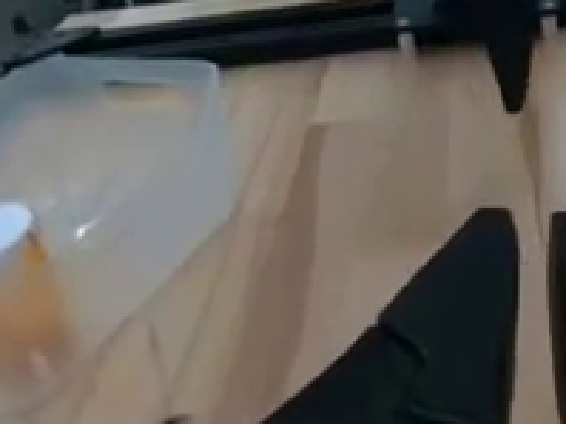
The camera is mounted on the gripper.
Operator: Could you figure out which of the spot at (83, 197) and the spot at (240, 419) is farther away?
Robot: spot at (83, 197)
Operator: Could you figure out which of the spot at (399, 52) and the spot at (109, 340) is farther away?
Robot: spot at (399, 52)
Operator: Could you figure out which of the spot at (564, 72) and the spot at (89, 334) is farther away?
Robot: spot at (564, 72)
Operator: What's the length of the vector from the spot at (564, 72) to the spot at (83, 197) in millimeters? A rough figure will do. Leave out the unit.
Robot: 315
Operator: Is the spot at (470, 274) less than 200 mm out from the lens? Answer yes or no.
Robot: yes
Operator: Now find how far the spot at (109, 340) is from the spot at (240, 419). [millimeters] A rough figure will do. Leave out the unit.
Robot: 98
